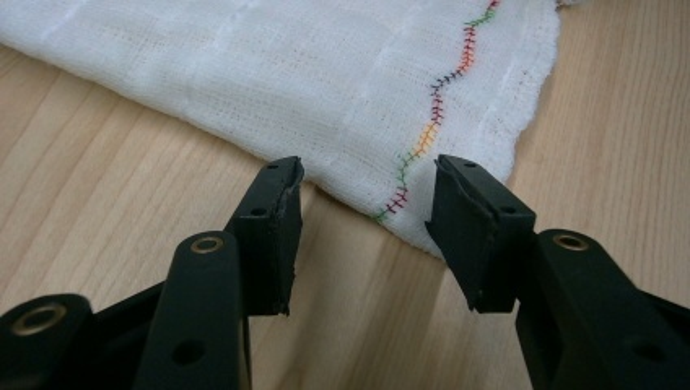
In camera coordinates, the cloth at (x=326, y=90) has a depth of 11.8 centimetres.
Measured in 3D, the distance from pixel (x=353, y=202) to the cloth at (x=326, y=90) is 4.0 centimetres.
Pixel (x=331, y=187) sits 11.1 centimetres from the camera.
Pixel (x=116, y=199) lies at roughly 10.9 centimetres from the camera.
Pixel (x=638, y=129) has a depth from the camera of 12.9 centimetres.
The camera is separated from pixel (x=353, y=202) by 11.0 centimetres.
